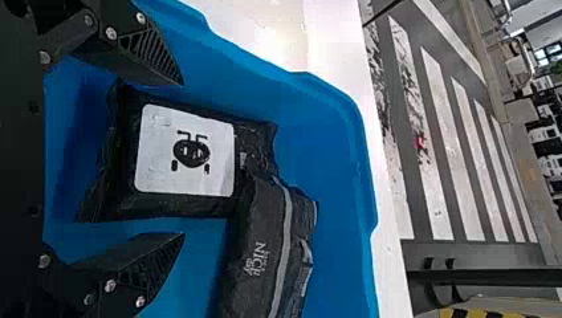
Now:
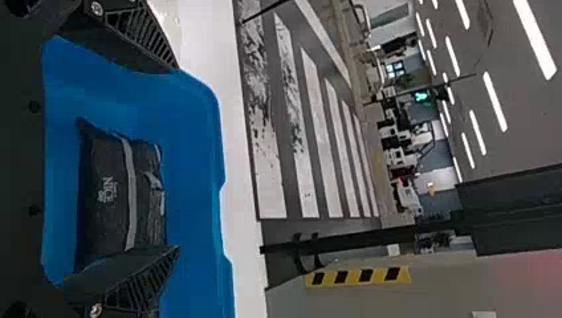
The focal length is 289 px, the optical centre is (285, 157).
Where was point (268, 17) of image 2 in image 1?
[382, 22]
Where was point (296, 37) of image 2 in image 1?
[414, 38]
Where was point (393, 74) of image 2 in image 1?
[545, 61]
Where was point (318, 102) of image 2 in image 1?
[445, 106]
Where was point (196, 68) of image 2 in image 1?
[329, 76]
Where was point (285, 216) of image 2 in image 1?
[412, 237]
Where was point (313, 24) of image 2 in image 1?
[434, 20]
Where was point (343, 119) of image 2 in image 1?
[478, 123]
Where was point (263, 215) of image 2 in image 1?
hidden
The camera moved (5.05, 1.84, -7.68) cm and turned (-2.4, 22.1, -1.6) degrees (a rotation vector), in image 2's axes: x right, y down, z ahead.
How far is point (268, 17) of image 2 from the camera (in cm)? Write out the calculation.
Match in image 1: (382, 22)
Lens distortion: small
Corrected for the turn = (382, 22) rotated by (2.4, -22.1, 1.6) degrees = (272, 16)
Parallax in x = 272 - 268 = 4 px, too small to triangulate
Estimated depth ≈ 294.8 cm
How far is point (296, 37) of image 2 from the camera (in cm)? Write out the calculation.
Match in image 1: (414, 38)
Lens distortion: small
Corrected for the turn = (414, 38) rotated by (2.4, -22.1, 1.6) degrees = (299, 37)
Parallax in x = 299 - 296 = 3 px, too small to triangulate
Estimated depth ≈ 367.4 cm
